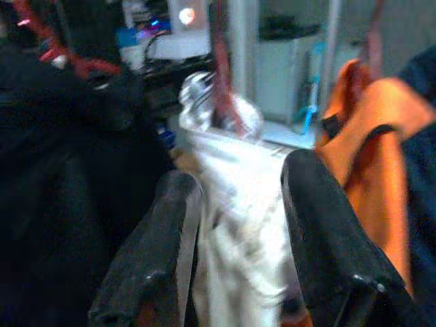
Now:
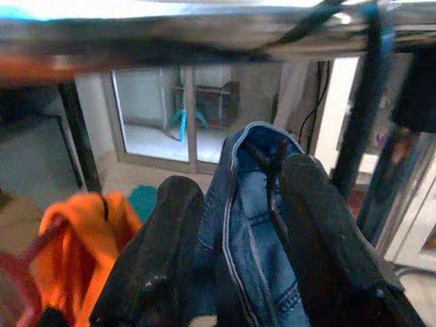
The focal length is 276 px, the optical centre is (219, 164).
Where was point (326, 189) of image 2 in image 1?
on the gripper
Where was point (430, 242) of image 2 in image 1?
out of view
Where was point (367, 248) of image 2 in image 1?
on the gripper
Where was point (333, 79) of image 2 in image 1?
out of view
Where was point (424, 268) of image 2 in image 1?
out of view
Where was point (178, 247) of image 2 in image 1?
on the gripper
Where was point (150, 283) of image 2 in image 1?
on the gripper
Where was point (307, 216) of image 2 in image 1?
on the gripper
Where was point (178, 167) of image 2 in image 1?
hidden
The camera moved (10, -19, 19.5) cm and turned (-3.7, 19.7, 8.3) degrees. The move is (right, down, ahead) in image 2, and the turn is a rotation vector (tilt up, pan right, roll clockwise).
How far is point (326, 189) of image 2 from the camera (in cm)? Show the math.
Same point in image 1: it moves with the camera, so can't triangulate
Depth ~ 7.9 cm
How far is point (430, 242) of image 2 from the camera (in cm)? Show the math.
Same point in image 1: out of view, so can't triangulate
Depth ~ 93.2 cm
